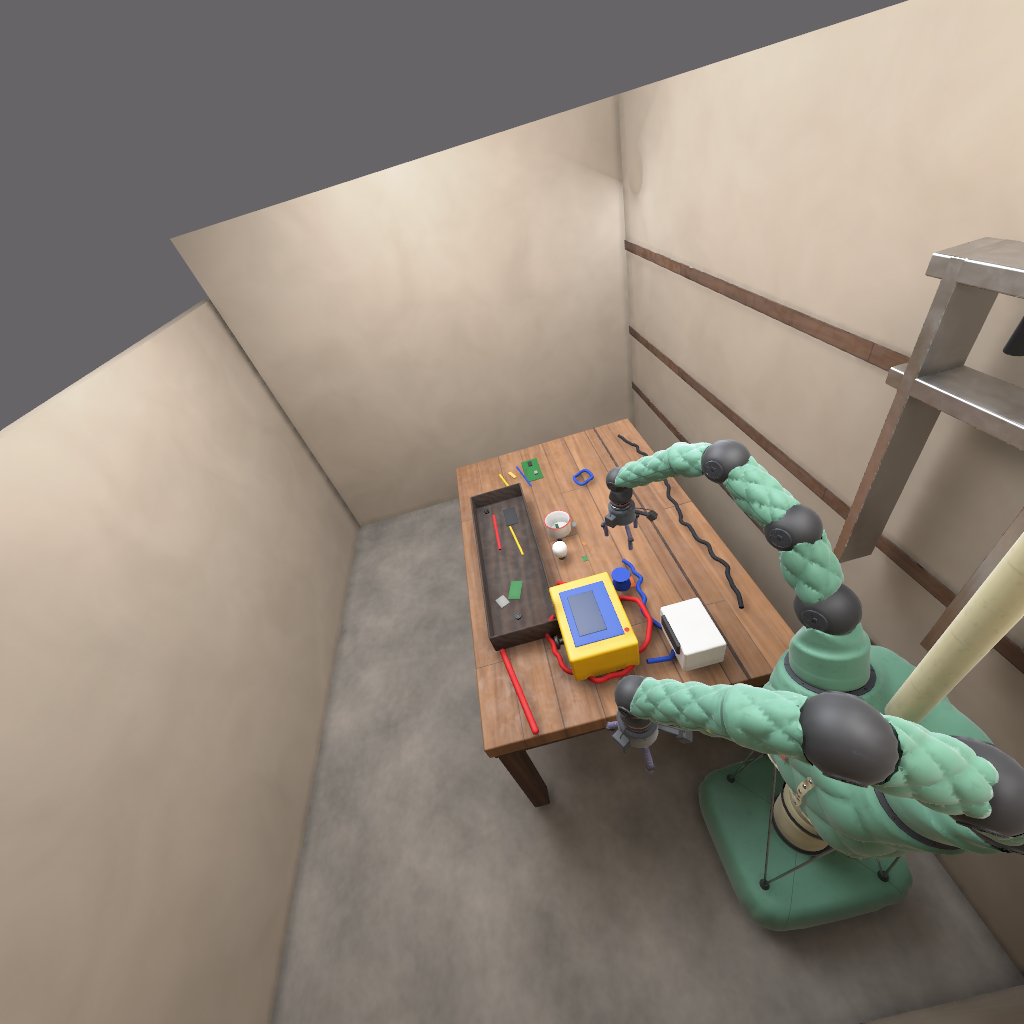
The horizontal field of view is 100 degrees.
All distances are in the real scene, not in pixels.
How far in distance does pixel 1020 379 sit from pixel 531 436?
257.3 cm

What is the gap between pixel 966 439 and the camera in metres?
0.96

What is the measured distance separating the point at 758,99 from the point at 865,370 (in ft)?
2.86

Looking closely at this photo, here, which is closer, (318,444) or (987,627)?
(987,627)

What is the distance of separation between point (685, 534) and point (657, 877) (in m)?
1.27

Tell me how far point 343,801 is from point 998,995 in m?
2.27

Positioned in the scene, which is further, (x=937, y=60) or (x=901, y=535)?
(x=901, y=535)

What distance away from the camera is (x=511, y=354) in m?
2.81

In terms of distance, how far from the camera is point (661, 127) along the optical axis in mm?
1795

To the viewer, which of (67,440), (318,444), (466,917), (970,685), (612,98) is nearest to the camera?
(970,685)

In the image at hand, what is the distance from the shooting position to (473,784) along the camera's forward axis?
1.92 meters

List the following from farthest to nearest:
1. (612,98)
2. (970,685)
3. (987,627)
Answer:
1. (612,98)
2. (970,685)
3. (987,627)

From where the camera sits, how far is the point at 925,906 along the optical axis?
1.35 meters

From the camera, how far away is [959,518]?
40.28 inches

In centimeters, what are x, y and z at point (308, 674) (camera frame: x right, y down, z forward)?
(-110.3, 88.1, 229.8)

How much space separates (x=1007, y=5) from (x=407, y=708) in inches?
110.50

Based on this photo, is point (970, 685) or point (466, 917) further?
point (466, 917)

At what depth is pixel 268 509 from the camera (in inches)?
93.19

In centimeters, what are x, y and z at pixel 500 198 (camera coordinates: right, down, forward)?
(-6.2, -167.9, 227.1)

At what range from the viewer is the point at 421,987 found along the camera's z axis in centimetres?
148.8

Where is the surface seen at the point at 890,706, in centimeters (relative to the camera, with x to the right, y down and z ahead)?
(75.8, 38.9, 84.9)

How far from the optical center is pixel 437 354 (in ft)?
8.99

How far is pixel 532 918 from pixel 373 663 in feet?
4.74
